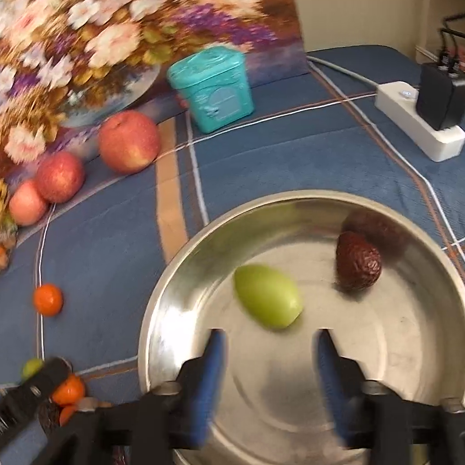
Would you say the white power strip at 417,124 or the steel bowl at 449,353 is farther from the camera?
the white power strip
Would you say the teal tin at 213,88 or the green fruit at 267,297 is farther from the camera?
the teal tin
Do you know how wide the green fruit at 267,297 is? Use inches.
1.5in
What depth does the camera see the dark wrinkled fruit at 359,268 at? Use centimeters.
17.2cm
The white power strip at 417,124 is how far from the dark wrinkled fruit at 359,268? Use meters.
0.180m
